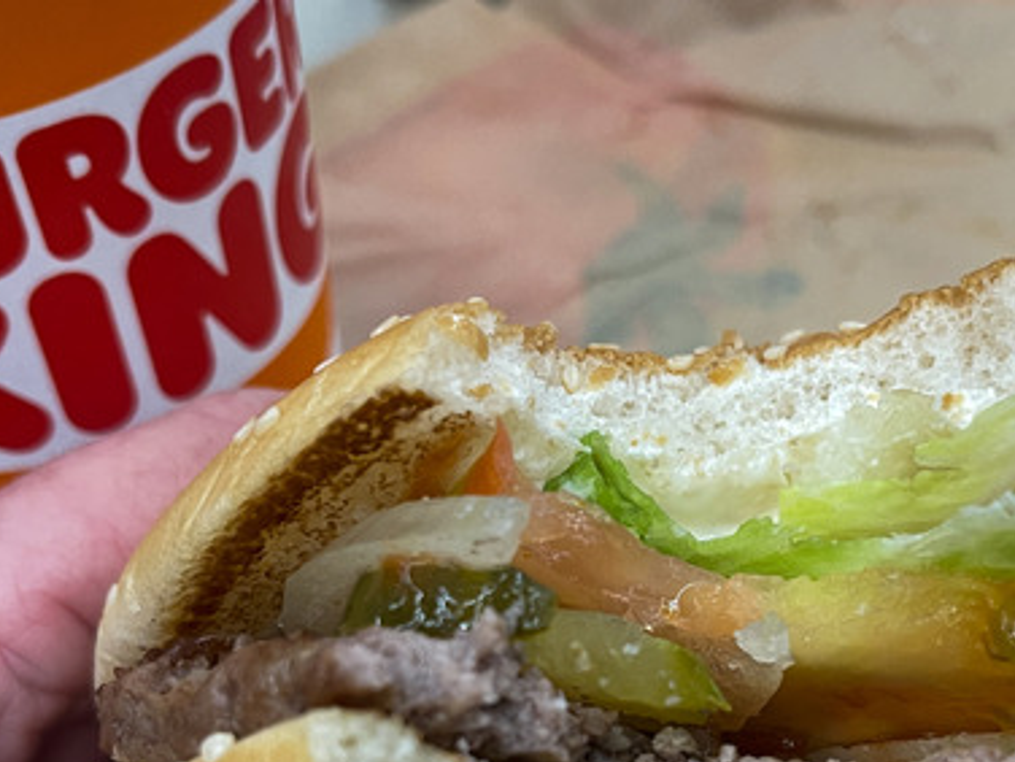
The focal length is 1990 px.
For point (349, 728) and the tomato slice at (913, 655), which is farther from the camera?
tomato slice at (913, 655)

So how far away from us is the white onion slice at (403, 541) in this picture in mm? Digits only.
162

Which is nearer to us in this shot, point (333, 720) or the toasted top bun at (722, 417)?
point (333, 720)

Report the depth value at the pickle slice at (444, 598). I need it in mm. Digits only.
157

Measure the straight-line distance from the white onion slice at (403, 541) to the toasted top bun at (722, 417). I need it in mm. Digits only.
32

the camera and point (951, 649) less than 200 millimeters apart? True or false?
true

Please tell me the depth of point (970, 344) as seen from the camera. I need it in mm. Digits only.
172

